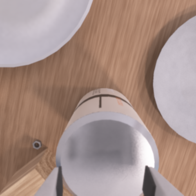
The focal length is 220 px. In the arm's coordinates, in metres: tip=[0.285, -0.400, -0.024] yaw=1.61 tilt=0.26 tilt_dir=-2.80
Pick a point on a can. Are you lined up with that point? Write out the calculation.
Can: at (105, 147)
Where the gripper would land: (102, 162)
Gap right in the picture: about 0.001 m
Gap up in the picture: about 0.010 m
Picture right, in the arm's axes = (cos(yaw), sin(yaw)) = (cos(1.61), sin(1.61)) = (-0.039, 0.999)
Picture up, in the arm's axes = (-sin(yaw), cos(yaw)) = (-0.999, -0.039)
Move = gap right * picture right + gap up * picture up = 0.001 * (-0.039, 0.999) + 0.010 * (-0.999, -0.039) = (-0.010, 0.001) m
New position = tip + move = (0.285, -0.400) + (-0.010, 0.001) = (0.275, -0.399) m
Length of the move = sqrt((-0.010)^2 + 0.001^2) = 0.010 m
Lined up (within 0.02 m)? 0.010 < 0.02, so yes
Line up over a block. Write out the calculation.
Block: at (32, 176)
Where the gripper would land: (102, 162)
Gap right in the picture: about -0.069 m
Gap up in the picture: about -0.049 m
Picture right, in the arm's axes = (cos(yaw), sin(yaw)) = (cos(1.61), sin(1.61)) = (-0.039, 0.999)
Picture up, in the arm's axes = (-sin(yaw), cos(yaw)) = (-0.999, -0.039)
Move = gap right * picture right + gap up * picture up = -0.069 * (-0.039, 0.999) + (-0.049) * (-0.999, -0.039) = (0.052, -0.067) m
New position = tip + move = (0.285, -0.400) + (0.052, -0.067) = (0.337, -0.467) m
Length of the move = sqrt(0.052^2 + (-0.067)^2) = 0.085 m
Lined up before the move (within 0.02 m)? 0.085 >= 0.02, so no
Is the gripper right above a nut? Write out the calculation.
Nut: at (36, 146)
Where the gripper would land: (102, 162)
Gap right in the picture: about -0.079 m
Gap up in the picture: about -0.040 m, after correcting for the viewing angle (in raw pixels, the point is above the landing spot)
Picture right, in the arm's axes = (cos(yaw), sin(yaw)) = (cos(1.61), sin(1.61)) = (-0.039, 0.999)
Picture up, in the arm's axes = (-sin(yaw), cos(yaw)) = (-0.999, -0.039)
Move = gap right * picture right + gap up * picture up = -0.079 * (-0.039, 0.999) + (-0.040) * (-0.999, -0.039) = (0.043, -0.077) m
New position = tip + move = (0.285, -0.400) + (0.043, -0.077) = (0.328, -0.477) m
Length of the move = sqrt(0.043^2 + (-0.077)^2) = 0.088 m
Lined up (within 0.02 m)? 0.088 >= 0.02, so no
